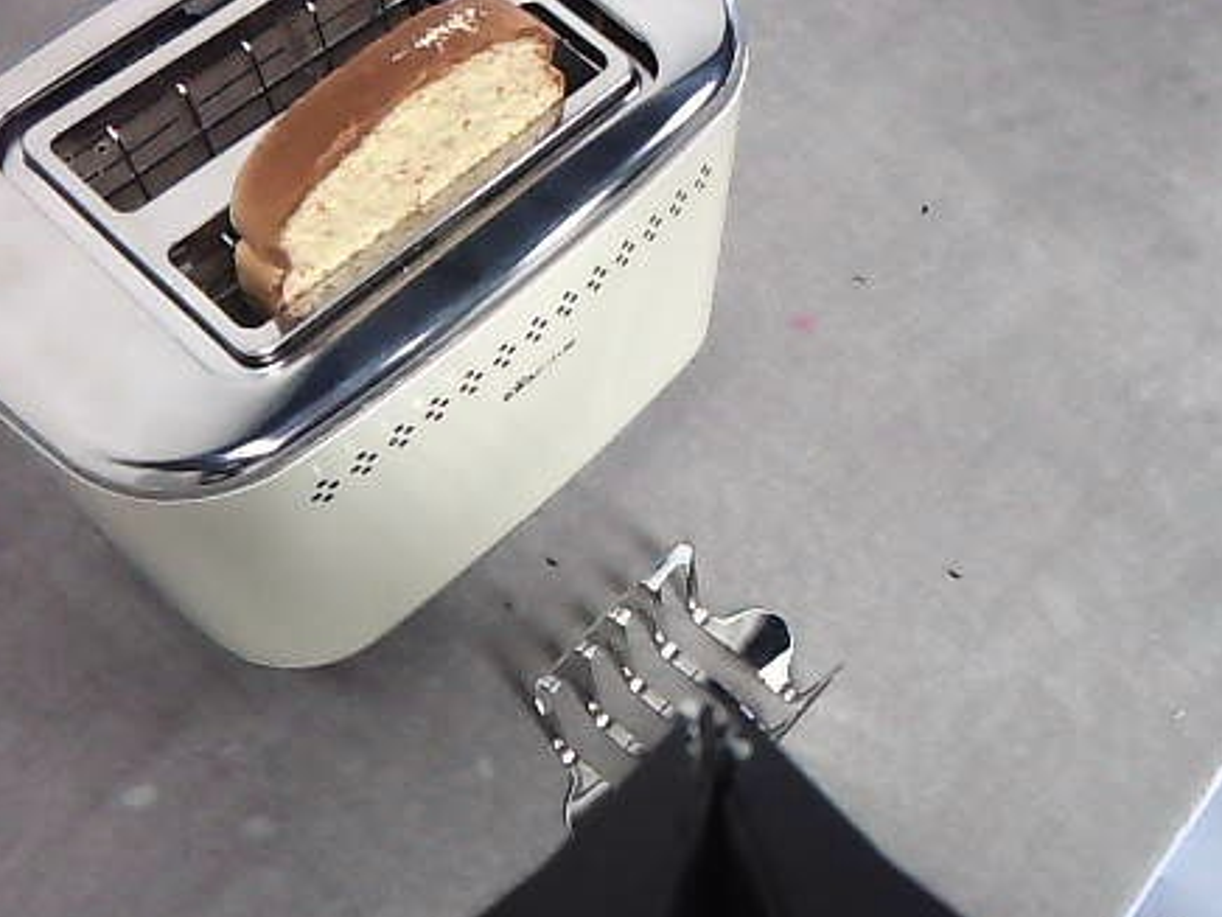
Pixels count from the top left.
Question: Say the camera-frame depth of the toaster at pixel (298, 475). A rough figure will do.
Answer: 35 centimeters

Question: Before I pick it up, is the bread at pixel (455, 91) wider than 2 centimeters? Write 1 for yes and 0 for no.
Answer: 1

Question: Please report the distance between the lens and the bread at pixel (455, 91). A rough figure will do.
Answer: 34 centimeters

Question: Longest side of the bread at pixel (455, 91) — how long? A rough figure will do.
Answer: 10 centimeters

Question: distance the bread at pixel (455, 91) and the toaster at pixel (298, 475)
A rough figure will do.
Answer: 11 centimeters

